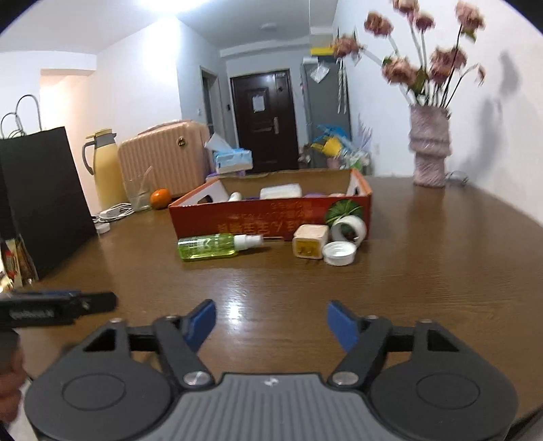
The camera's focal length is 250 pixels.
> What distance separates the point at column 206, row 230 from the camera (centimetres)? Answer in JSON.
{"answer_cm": 41.5}
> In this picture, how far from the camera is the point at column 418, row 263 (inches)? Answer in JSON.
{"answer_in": 11.6}
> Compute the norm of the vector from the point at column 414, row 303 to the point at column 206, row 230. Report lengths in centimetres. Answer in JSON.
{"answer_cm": 33.0}
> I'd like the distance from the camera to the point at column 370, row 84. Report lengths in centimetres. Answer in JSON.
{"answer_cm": 171.3}
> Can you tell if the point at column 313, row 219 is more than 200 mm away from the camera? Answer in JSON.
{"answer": true}
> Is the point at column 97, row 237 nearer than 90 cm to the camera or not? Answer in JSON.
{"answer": true}
